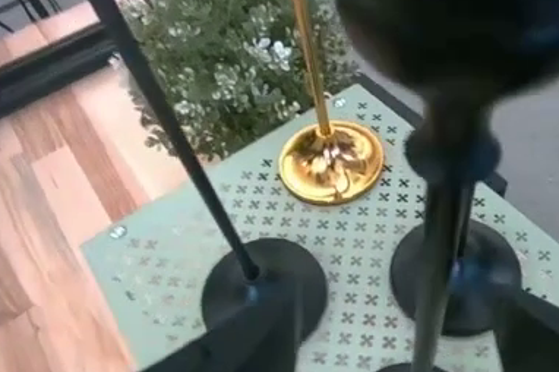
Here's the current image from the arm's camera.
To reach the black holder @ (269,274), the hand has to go left.
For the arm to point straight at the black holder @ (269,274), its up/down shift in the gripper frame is 56 mm down.
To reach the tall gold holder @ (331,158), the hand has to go left.
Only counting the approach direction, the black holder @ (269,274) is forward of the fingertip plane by 123 mm.
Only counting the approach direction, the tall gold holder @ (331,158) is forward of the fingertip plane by 190 mm.
